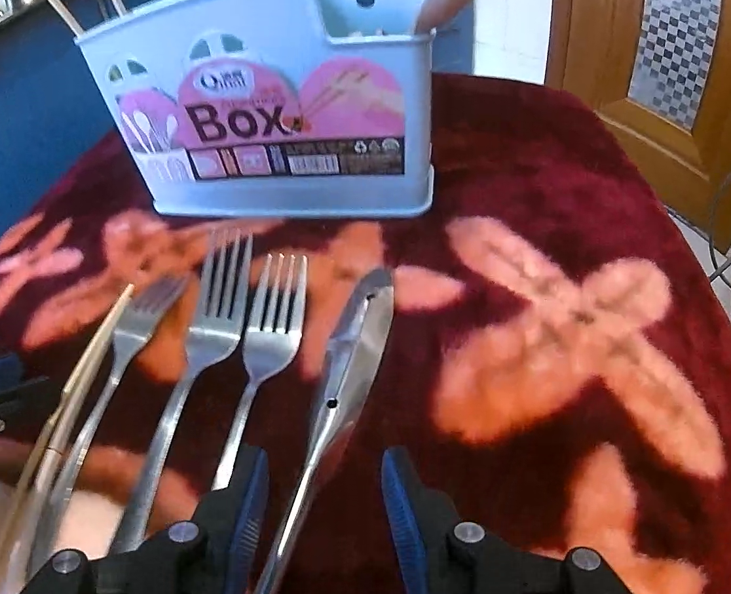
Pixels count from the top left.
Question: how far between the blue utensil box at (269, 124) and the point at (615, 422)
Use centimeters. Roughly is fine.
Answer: 21 cm or so.

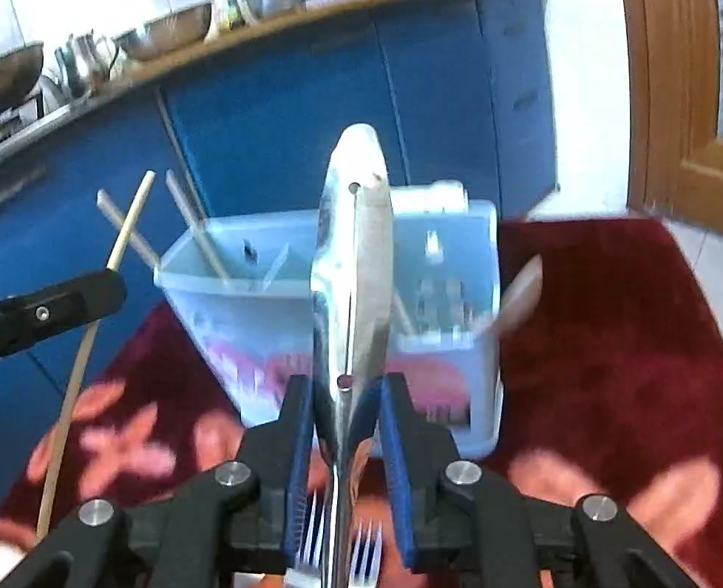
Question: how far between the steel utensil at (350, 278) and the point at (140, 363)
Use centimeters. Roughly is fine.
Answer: 37 cm or so.

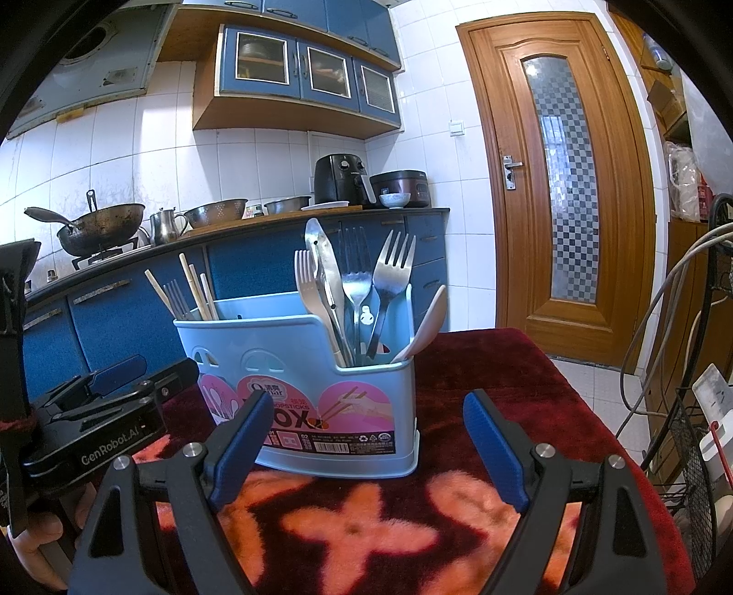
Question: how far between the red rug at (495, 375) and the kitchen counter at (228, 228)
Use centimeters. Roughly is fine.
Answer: 65 cm or so.

